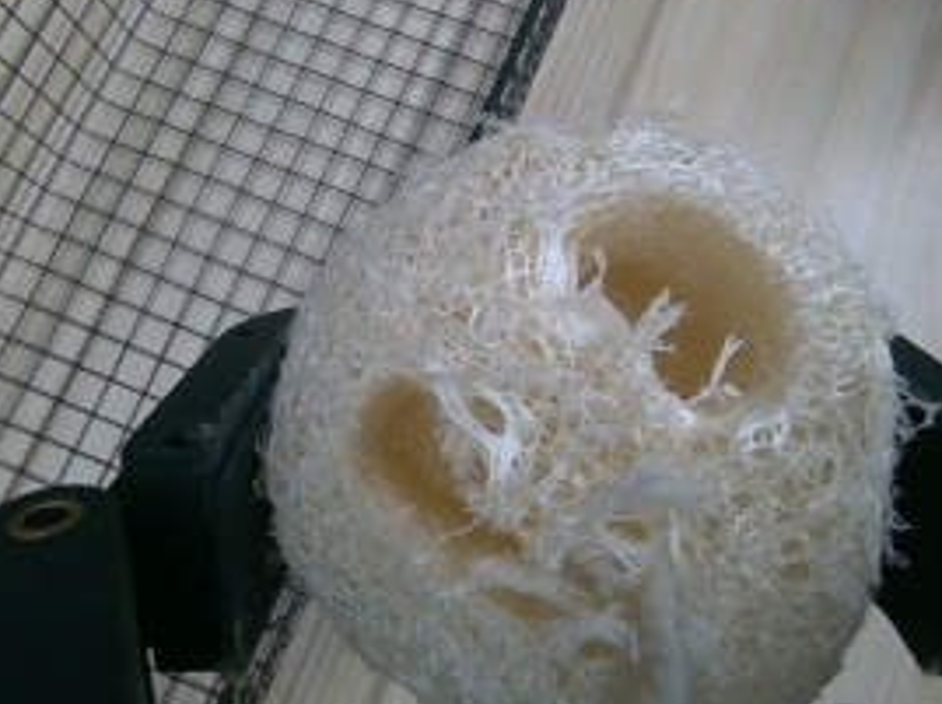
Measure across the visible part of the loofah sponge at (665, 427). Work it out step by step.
Real size ≈ 5.9 cm
Edges: (274, 427), (898, 427)
Size in pixels = 898 − 274 = 624 px
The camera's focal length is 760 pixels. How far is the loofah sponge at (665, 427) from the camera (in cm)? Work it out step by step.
Distance = focal length × real size ÷ size in pixels = 760 × 5.9 ÷ 624 = 7.2 cm
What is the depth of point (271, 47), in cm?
28.6
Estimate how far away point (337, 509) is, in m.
0.069
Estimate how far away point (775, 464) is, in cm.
6.7
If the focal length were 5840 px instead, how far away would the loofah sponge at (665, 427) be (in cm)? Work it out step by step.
Distance = focal length × real size ÷ size in pixels = 5840 × 5.9 ÷ 624 = 55.2 cm
